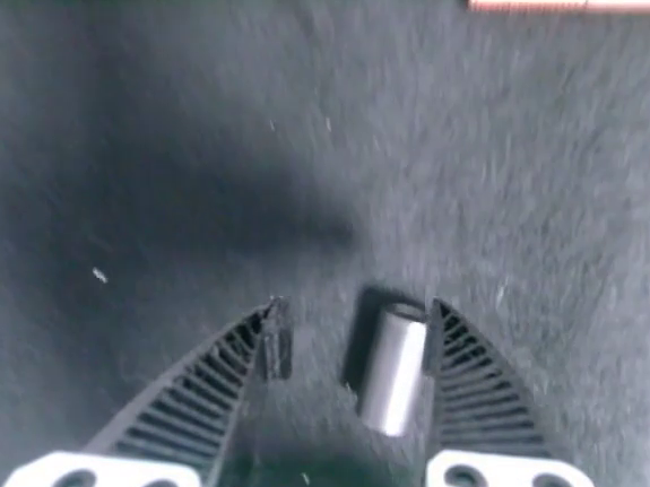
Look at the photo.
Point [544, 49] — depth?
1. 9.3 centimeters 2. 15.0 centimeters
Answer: 2.
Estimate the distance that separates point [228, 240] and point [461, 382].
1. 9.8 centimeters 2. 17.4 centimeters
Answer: 1.
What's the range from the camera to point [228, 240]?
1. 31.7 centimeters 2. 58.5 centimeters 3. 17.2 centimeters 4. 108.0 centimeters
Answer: 3.
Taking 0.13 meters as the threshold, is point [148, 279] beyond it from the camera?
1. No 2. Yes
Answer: 2.
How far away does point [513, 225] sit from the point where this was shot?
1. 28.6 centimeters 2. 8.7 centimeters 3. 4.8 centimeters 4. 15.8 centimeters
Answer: 4.
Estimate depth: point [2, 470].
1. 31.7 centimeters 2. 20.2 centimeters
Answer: 2.
